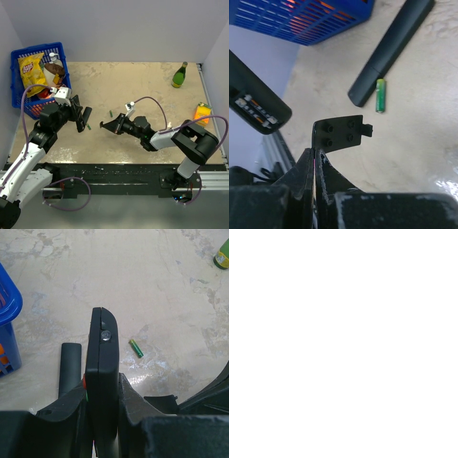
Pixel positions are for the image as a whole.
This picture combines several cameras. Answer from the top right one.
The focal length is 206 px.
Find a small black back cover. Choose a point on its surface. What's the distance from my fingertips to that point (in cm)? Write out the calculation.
Where the fingertips would meet: at (315, 152), depth ≈ 14.9 cm
Small black back cover: at (340, 132), depth ≈ 15.8 cm
Ahead = object depth − fingertip depth = 15.8 − 14.9 = 0.9 cm
Right of the fingertips ≈ 1.9 cm
Down from the fingertips ≈ -1.4 cm
Straight-line distance = √(ahead² + right² + down²) = √(0.9² + 1.9² + (-1.4)²) = 2.5 cm
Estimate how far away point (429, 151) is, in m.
0.195
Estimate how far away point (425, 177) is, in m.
0.194
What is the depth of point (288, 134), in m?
0.517
